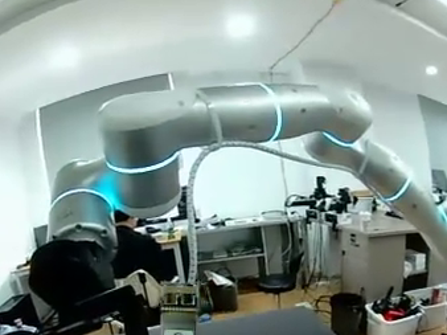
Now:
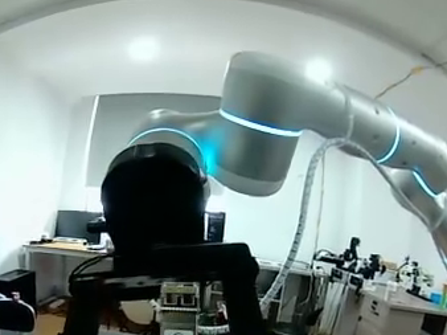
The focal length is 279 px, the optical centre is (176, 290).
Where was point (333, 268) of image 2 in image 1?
[307, 209]
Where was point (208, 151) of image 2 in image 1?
[109, 195]
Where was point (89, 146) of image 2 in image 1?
[44, 162]
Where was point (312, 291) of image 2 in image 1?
[293, 237]
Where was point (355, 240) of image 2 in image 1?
[320, 179]
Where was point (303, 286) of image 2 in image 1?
[283, 234]
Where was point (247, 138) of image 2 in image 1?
[134, 179]
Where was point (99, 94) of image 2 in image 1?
[39, 107]
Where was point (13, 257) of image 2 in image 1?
[6, 286]
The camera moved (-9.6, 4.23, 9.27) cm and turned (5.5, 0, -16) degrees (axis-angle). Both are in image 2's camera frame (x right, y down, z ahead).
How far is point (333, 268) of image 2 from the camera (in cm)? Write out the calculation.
Same point in image 1: (307, 209)
Lens distortion: too large to triangulate
Depth ≈ 229.5 cm
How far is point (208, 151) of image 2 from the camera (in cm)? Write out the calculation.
Same point in image 1: (109, 195)
Lens distortion: too large to triangulate
Depth ≈ 29.7 cm
